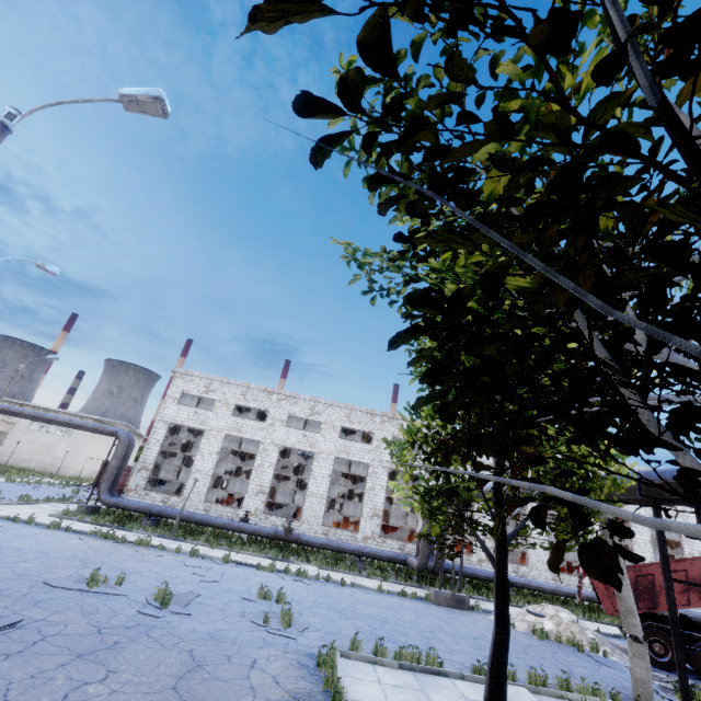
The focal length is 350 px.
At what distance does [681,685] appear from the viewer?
20.7 feet

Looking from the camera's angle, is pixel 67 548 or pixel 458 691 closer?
pixel 458 691

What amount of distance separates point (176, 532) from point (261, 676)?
15.8 m

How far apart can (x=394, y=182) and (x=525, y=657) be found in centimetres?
1583

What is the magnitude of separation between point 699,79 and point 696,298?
1.24m

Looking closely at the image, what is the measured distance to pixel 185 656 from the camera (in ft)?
24.0

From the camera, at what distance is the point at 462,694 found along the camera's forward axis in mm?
8102

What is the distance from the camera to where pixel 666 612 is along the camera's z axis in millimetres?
21375

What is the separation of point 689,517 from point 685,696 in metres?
34.2

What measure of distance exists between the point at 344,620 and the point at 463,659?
380cm

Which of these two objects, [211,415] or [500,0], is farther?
[211,415]

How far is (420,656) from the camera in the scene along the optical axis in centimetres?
920

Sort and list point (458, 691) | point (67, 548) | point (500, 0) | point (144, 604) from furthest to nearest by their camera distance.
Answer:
point (67, 548) > point (144, 604) > point (458, 691) > point (500, 0)

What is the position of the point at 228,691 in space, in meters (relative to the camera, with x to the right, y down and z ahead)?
(-2.23, 6.22, 6.39)

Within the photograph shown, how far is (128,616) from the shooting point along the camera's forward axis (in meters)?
8.70

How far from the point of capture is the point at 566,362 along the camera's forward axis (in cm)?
217

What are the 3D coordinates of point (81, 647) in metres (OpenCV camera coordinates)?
(-5.26, 5.82, 6.86)

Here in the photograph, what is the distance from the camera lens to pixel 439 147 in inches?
56.9

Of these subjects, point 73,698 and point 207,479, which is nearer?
point 73,698

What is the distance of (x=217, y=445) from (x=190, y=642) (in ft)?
69.0

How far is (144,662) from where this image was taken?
22.3 feet

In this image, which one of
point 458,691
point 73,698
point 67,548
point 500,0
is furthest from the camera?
point 67,548

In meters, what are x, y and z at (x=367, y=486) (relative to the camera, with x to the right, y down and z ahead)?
(1.35, 10.87, 27.94)
